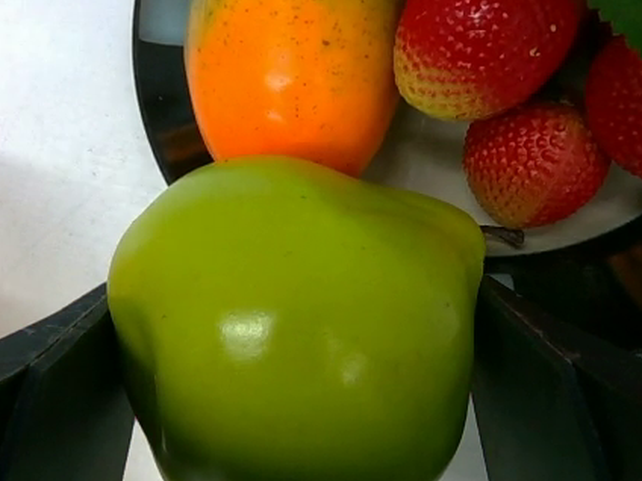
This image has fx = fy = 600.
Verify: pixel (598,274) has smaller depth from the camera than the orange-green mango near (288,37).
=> Nope
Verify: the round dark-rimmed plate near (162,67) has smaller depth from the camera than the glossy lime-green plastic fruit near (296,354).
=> Nope
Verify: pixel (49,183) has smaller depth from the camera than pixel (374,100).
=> Nope
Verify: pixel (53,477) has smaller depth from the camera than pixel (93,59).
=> Yep
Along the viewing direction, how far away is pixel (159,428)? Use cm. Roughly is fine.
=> Approximately 10 cm
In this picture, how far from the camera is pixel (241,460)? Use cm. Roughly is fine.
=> Approximately 10 cm
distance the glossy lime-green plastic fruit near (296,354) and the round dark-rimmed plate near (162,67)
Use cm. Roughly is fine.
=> Approximately 13 cm
